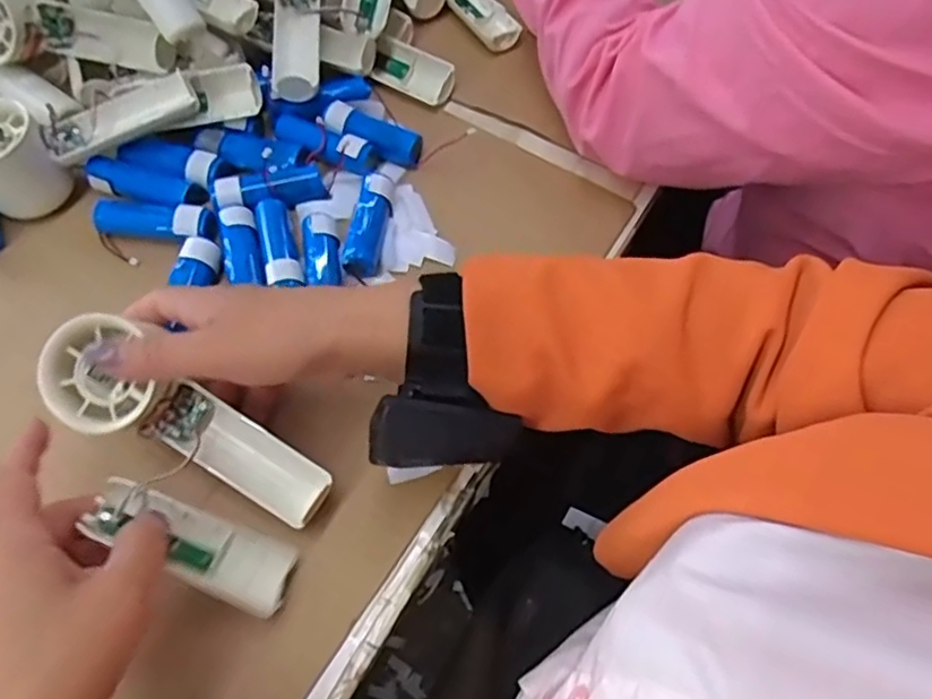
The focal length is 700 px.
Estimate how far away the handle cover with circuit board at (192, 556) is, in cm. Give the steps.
Edges: (81, 517), (282, 603)
Real size ≈ 10.5 cm
Apparent size = √((282 - 81)² + (603 - 517)²) = 219 px
Depth = focal length · real size / apparent size = 700 · 10.5 / 219 = 33.6 cm
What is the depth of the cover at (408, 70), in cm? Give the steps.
Edges: (376, 54), (453, 88)
Real size ≈ 6.3 cm
Apparent size = √((453 - 376)² + (88 - 54)²) = 84 px
Depth = focal length · real size / apparent size = 700 · 6.3 / 84 = 52.5 cm
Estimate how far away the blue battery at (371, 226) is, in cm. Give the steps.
Edges: (378, 173), (357, 278)
Real size ≈ 6.9 cm
Apparent size = √((378 - 357)² + (278 - 173)²) = 107 px
Depth = focal length · real size / apparent size = 700 · 6.9 / 107 = 45.1 cm
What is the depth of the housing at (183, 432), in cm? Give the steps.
Edges: (41, 350), (333, 480)
Real size ≈ 16.1 cm
Apparent size = √((333 - 41)² + (480 - 350)²) = 320 px
Depth = focal length · real size / apparent size = 700 · 16.1 / 320 = 35.2 cm
